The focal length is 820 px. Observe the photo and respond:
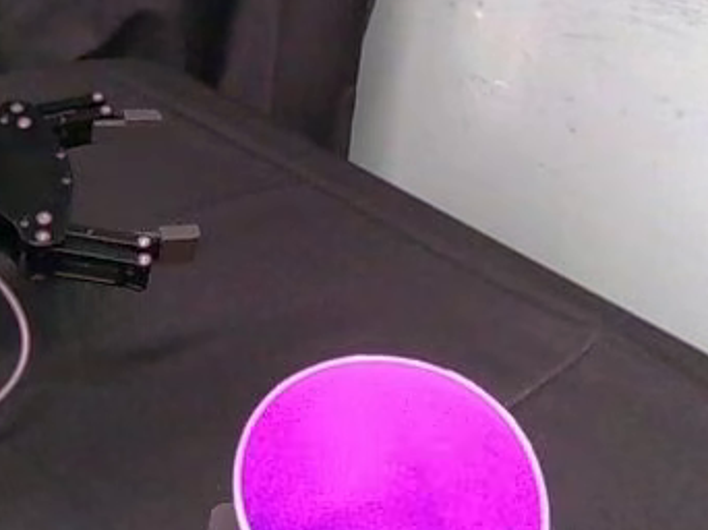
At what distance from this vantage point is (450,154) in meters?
0.961

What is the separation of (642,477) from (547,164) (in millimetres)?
505

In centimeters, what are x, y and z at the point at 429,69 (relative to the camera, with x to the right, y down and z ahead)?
(8.6, -22.5, 94.6)

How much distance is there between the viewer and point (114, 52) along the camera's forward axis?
83.7 centimetres

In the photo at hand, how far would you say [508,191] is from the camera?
0.915 meters

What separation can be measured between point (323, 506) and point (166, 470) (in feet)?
0.696

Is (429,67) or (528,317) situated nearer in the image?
(528,317)

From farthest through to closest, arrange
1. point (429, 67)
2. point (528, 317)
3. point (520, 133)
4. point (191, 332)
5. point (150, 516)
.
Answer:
1. point (429, 67)
2. point (520, 133)
3. point (528, 317)
4. point (191, 332)
5. point (150, 516)

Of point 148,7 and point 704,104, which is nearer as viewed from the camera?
point 704,104

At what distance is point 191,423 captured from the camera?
40.6 cm

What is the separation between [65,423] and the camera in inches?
15.52

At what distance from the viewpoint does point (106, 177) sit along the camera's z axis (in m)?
0.617

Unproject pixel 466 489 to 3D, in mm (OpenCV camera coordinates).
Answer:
(24, 48, 175)

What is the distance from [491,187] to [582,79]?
0.168 metres

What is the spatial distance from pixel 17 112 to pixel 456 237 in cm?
32.7

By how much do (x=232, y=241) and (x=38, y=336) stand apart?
0.154 m

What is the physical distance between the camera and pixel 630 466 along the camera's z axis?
0.415m

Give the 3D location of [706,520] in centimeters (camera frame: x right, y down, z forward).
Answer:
(16.8, 12.2, 39.1)

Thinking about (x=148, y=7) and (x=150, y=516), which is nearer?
(x=150, y=516)

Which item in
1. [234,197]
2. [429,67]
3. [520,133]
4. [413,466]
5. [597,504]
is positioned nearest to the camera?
[413,466]

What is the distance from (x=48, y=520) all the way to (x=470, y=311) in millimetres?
280

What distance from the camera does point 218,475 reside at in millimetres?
379

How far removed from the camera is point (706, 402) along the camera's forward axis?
1.527ft
